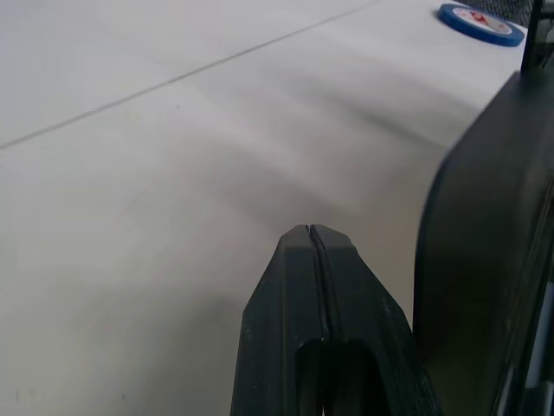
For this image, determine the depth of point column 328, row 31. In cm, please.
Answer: 31.9 centimeters
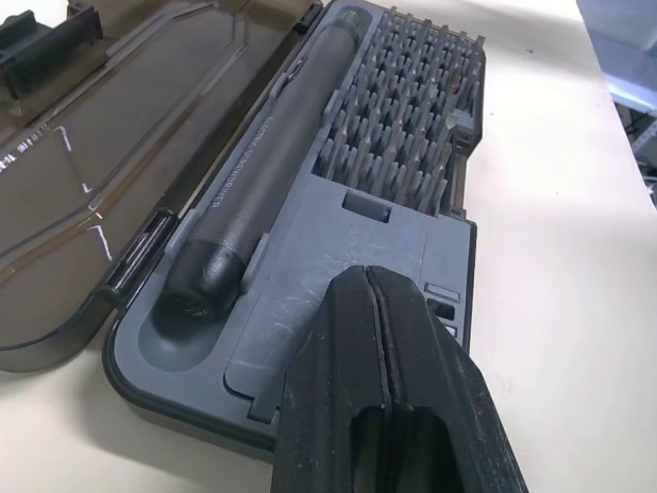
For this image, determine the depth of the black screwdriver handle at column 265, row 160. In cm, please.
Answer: 11.7 centimeters
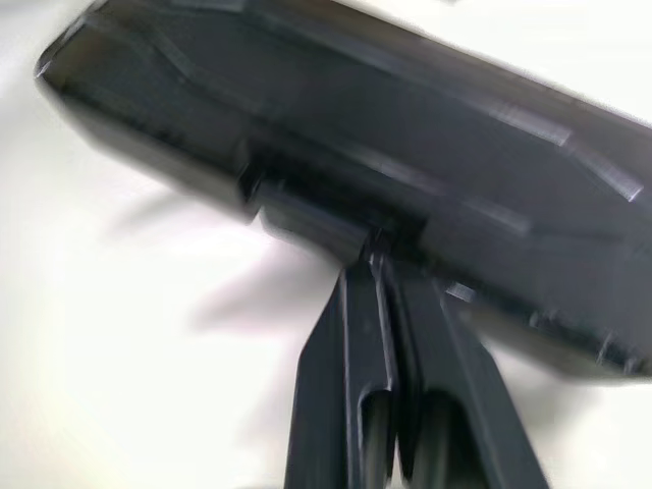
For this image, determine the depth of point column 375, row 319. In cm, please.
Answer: 6.6 centimeters
